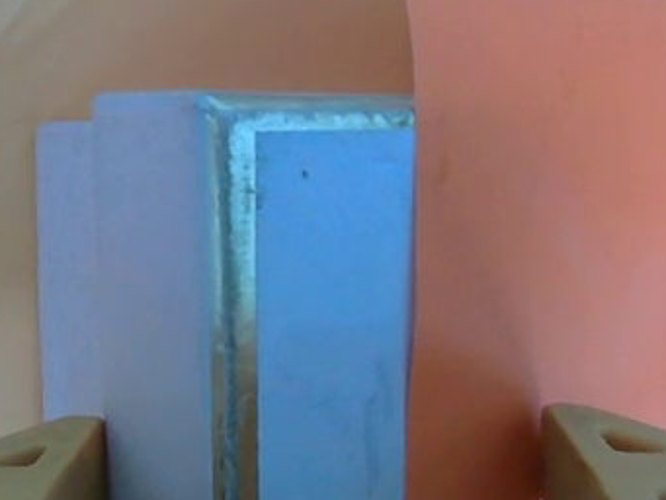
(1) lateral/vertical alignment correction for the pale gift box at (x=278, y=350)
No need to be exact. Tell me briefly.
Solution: 3 mm left and 31 mm up, roughly.
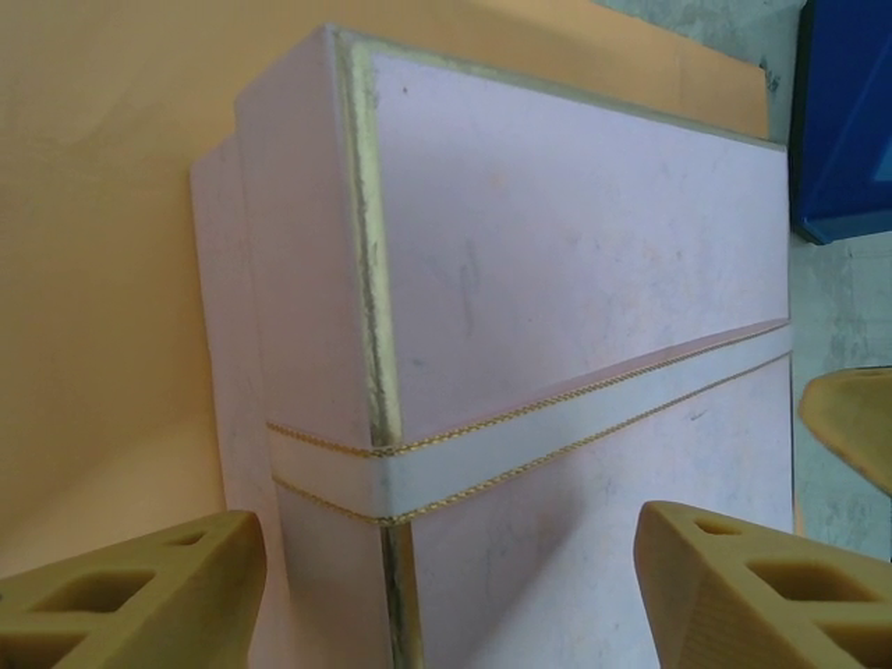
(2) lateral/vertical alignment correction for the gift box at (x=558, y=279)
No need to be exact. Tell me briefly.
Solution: 18 mm right and 40 mm up, roughly.
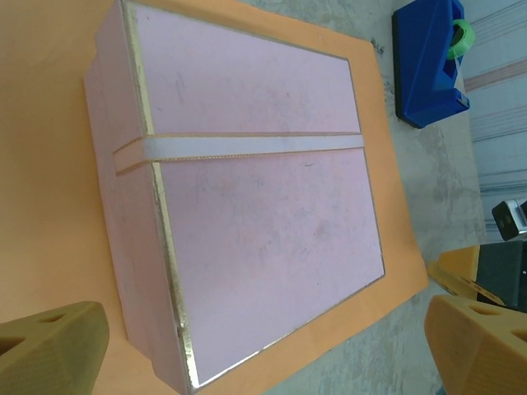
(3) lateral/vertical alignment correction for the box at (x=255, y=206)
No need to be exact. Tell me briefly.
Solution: 3 mm left and 3 mm up, roughly.
